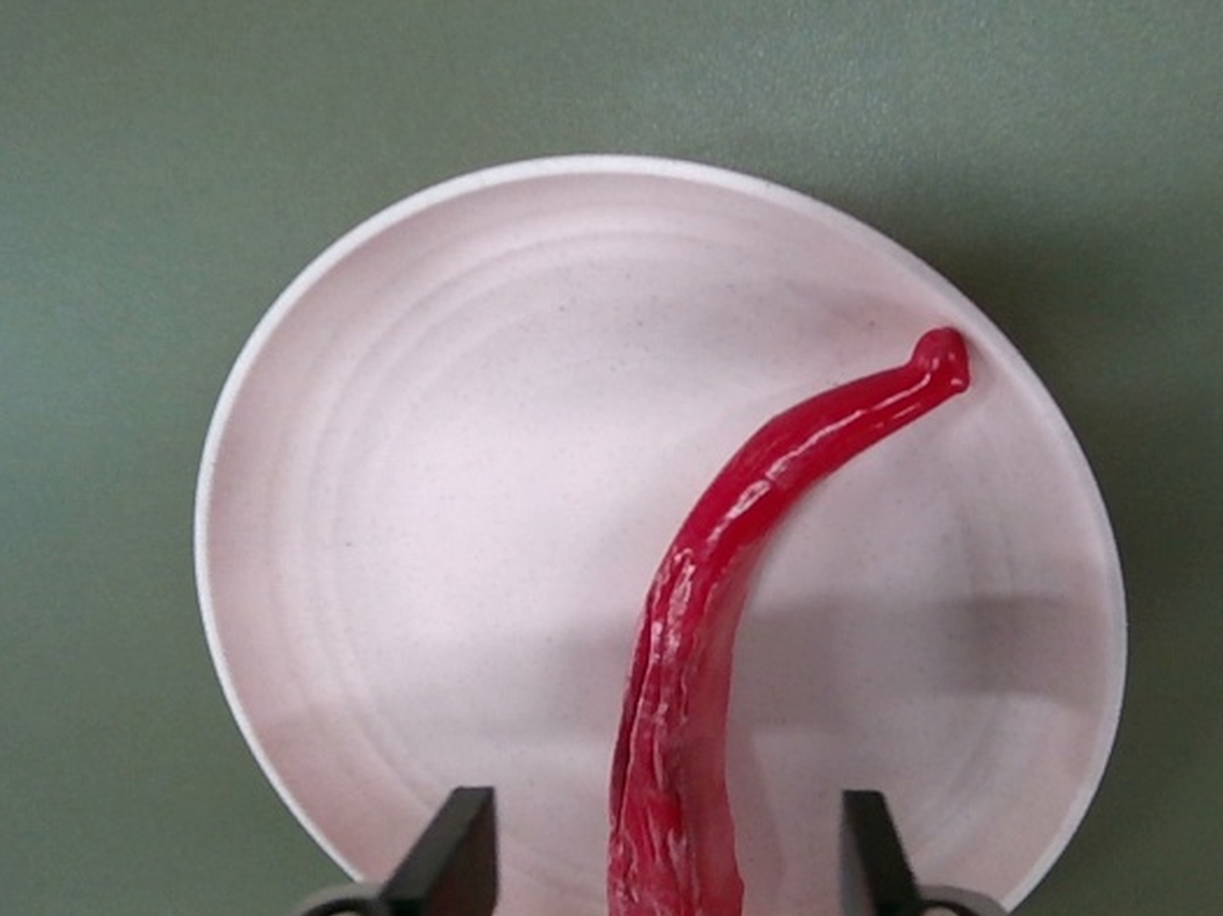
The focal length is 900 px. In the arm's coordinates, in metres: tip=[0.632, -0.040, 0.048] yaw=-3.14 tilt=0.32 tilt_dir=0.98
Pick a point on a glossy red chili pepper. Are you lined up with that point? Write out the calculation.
Glossy red chili pepper: at (717, 647)
Spot straight below the gripper: (699, 737)
Offset right in the image ≈ 0.003 m
Offset up in the image ≈ 0.019 m
Image right, in the arm's axes = (cos(yaw), sin(yaw)) = (cos(-3.14), sin(-3.14)) = (-1.000, -0.002)
Image up, in the arm's axes = (-sin(yaw), cos(yaw)) = (0.002, -1.000)
Move = offset right × image right + offset up × image up = 0.003 × (-1.000, -0.002) + 0.019 × (0.002, -1.000) = (-0.003, -0.019) m
New position = tip + move = (0.632, -0.040) + (-0.003, -0.019) = (0.629, -0.059) m
Distance to move = √((-0.003)² + (-0.019)²) = 0.019 m
Lined up (within 0.02 m)? 0.019 < 0.02, so yes
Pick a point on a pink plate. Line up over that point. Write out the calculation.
Pink plate: at (394, 507)
Spot straight below the gripper: (699, 737)
Offset right in the image ≈ -0.070 m
Offset up in the image ≈ 0.044 m
Image right, in the arm's axes = (cos(yaw), sin(yaw)) = (cos(-3.14), sin(-3.14)) = (-1.000, -0.002)
Image up, in the arm's axes = (-sin(yaw), cos(yaw)) = (0.002, -1.000)
Move = offset right × image right + offset up × image up = -0.070 × (-1.000, -0.002) + 0.044 × (0.002, -1.000) = (0.070, -0.044) m
New position = tip + move = (0.632, -0.040) + (0.070, -0.044) = (0.702, -0.084) m
Distance to move = √(0.070² + (-0.044)²) = 0.083 m
Lined up before the move (within 0.02 m)? 0.083 ≥ 0.02, so no
